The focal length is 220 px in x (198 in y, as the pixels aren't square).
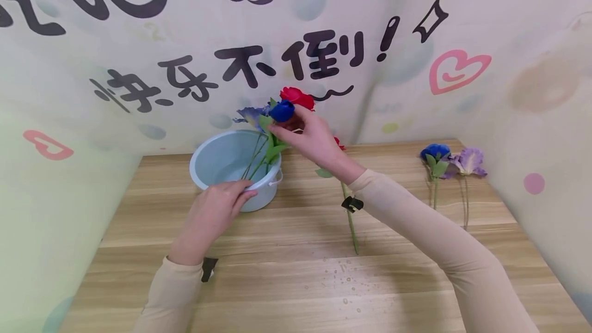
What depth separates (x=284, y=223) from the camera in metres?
0.552

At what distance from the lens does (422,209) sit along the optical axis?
31.6 centimetres

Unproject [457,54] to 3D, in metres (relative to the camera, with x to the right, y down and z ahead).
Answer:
(0.342, -0.264, 0.470)

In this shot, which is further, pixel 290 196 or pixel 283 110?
pixel 290 196

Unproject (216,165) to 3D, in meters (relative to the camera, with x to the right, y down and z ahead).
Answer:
(-0.199, -0.003, 0.545)

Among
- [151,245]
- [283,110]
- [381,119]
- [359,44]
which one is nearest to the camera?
[283,110]

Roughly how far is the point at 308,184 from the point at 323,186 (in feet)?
0.141

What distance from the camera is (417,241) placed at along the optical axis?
328 millimetres

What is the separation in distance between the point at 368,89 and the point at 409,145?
1.034 feet

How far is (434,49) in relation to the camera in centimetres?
46.3

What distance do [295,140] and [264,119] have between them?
152 mm

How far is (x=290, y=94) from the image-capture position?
0.421 meters

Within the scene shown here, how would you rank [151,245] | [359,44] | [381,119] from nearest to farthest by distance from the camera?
1. [359,44]
2. [151,245]
3. [381,119]

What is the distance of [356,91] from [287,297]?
519mm

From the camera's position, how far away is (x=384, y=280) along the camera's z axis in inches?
18.30

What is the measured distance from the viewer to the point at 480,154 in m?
0.592

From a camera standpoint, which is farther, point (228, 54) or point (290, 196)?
point (290, 196)

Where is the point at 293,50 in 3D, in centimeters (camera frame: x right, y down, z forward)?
(-0.6, -24.2, 41.5)

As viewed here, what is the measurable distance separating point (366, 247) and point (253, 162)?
0.342 m

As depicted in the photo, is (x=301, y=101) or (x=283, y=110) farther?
(x=301, y=101)

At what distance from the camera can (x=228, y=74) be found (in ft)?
1.512

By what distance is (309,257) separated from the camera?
0.498 metres

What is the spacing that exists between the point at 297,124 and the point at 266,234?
30.2cm
